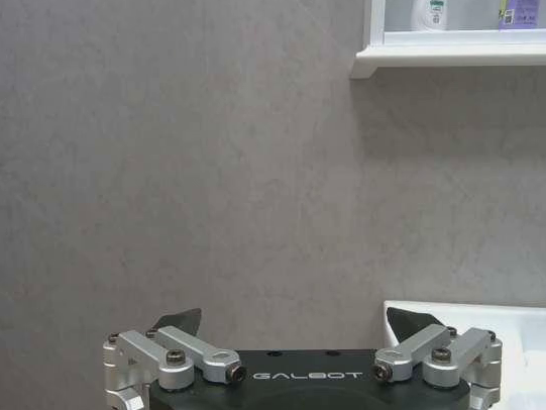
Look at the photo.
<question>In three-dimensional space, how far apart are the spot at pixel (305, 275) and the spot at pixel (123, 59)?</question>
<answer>Estimated: 46.9 cm.</answer>
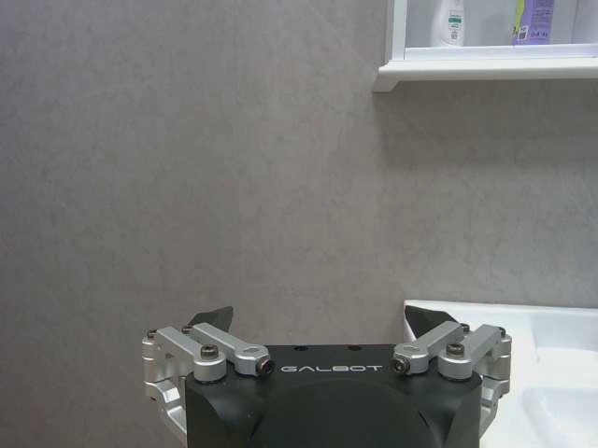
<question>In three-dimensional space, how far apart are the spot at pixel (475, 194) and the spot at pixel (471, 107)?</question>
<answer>Estimated: 14.3 cm.</answer>
